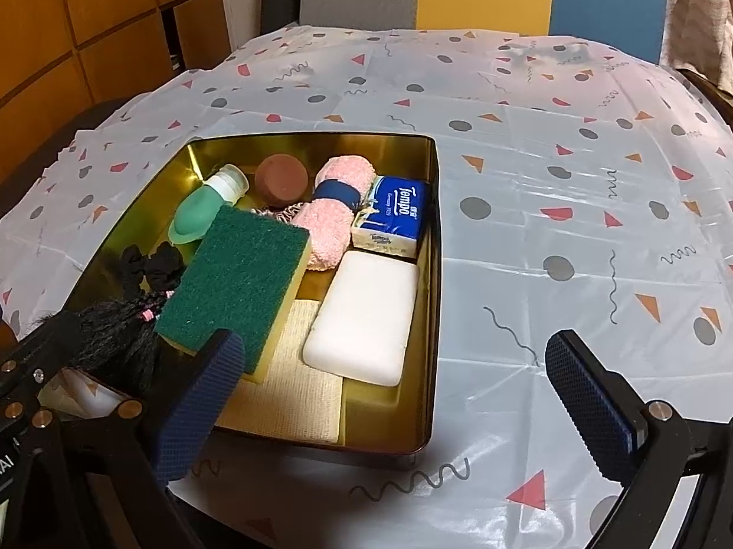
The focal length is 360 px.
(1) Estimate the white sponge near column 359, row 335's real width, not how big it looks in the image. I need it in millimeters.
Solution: ~57 millimeters
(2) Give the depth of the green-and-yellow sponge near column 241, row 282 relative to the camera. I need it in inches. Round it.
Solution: ~8 inches
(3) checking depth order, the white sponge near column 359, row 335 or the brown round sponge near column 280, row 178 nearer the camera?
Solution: the white sponge
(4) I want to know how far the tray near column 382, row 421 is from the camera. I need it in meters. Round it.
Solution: ~0.20 meters
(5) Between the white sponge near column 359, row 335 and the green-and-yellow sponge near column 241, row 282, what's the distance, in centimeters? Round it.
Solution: ~8 centimeters
